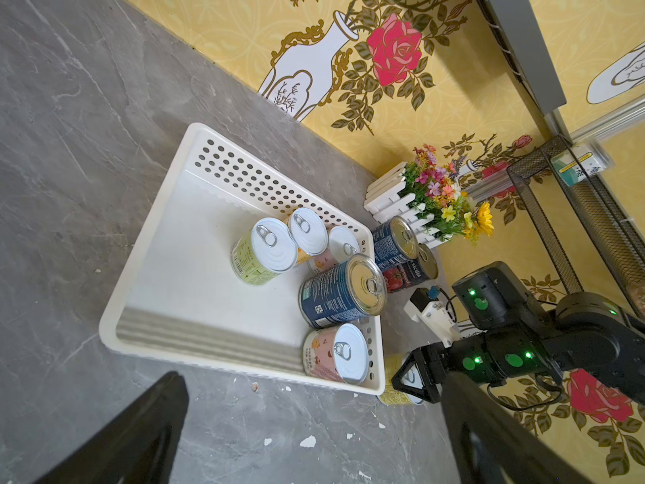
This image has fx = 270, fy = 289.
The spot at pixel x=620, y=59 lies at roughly 59.6 cm from the camera.
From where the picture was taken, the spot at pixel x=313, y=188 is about 58.5 cm away.
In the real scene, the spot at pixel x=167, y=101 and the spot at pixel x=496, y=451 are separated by 51.2 cm, point to point.
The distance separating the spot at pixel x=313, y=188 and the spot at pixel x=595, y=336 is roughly 46.2 cm.
